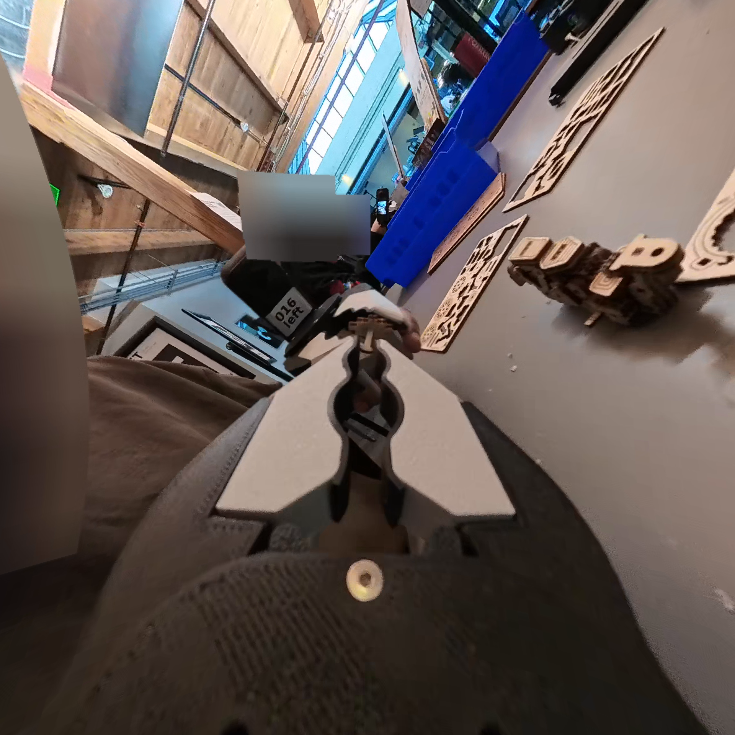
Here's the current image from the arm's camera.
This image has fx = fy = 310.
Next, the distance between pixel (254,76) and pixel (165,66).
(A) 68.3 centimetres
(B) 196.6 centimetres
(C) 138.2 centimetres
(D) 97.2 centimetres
(C)
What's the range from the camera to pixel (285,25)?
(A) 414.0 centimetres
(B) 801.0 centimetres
(A)
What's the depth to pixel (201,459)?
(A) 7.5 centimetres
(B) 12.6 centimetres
(A)
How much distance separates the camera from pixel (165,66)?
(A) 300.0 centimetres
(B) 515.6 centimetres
(A)
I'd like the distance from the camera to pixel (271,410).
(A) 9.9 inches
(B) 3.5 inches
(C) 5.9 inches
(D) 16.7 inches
(B)
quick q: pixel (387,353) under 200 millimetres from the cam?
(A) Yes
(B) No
(A)
